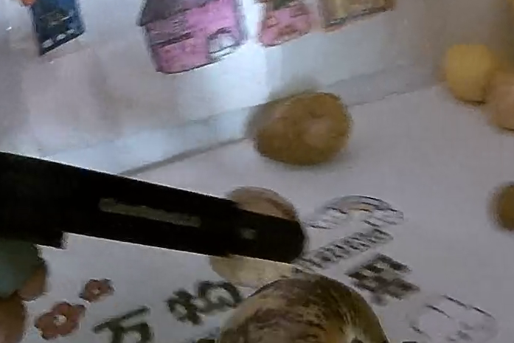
**Question:** To place a cup beside the sticker at (189, 18) on the side away from the brownish fruit at (300, 130), should it go right or left of the sticker at (189, 18) in the image?
**Answer:** left

**Question:** In a mirror-image copy of this picture, where would the sticker at (189, 18) be relative to the brownish fruit at (300, 130): right or left?
**Answer:** right

**Question:** Reading the picture as a north-up map, is the sticker at (189, 18) further north than the brownish fruit at (300, 130)?
**Answer:** yes

